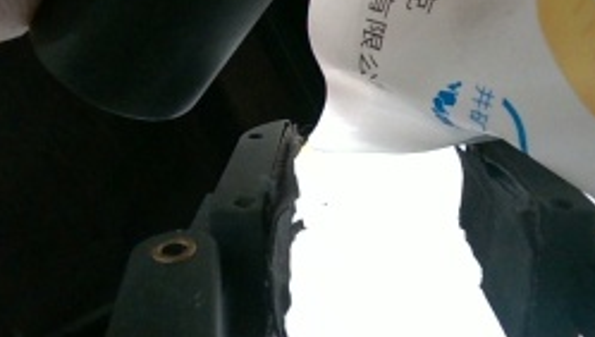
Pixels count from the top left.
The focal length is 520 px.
- Give the depth of the spot at pixel column 60, row 115 relative to the camera. Answer in a sentence.
- The camera is separated from the spot at pixel column 60, row 115 by 104.6 cm.
- How much greater is the camera distance to the spot at pixel column 72, row 233 than to the spot at pixel column 529, row 326? Answer in a sentence.
- Subtracting the depth of the spot at pixel column 529, row 326 from that of the spot at pixel column 72, row 233 gives 98.1 cm.
- distance camera the spot at pixel column 113, row 163
Answer in a sentence.
- Seen from the camera, the spot at pixel column 113, row 163 lies at a depth of 112.4 cm.
- Let me know the depth of the spot at pixel column 10, row 209. Answer in a sentence.
- Looking through the camera, the spot at pixel column 10, row 209 is about 98.3 cm away.
- Could you work out the distance between the spot at pixel column 113, row 163 and the spot at pixel column 529, row 326? Answer in a sentence.
- The Euclidean distance from the spot at pixel column 113, row 163 to the spot at pixel column 529, row 326 measures 112.8 cm.
